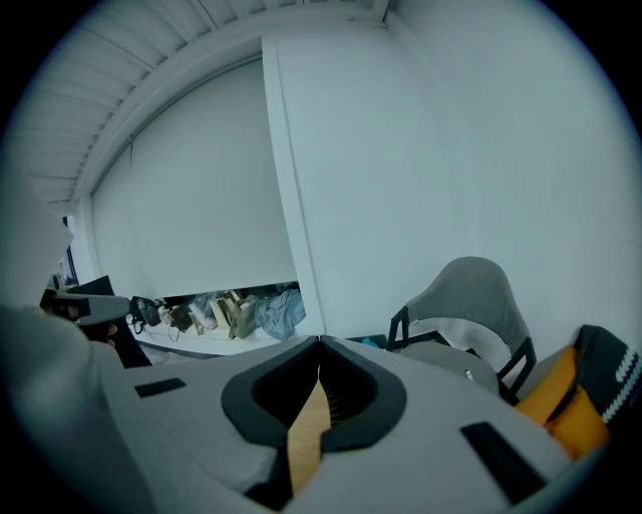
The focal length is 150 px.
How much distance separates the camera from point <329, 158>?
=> 70.5 cm.
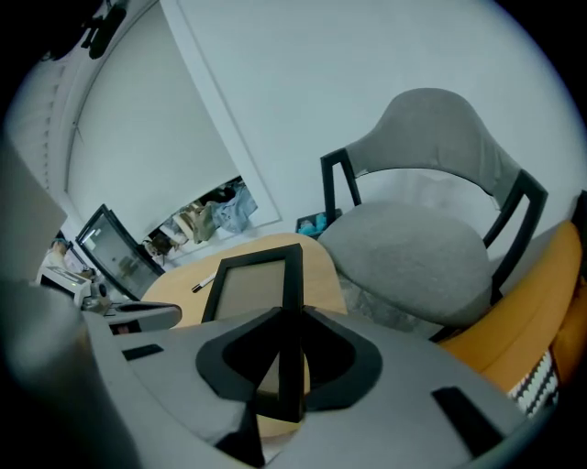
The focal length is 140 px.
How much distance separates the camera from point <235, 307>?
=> 13.0 cm.
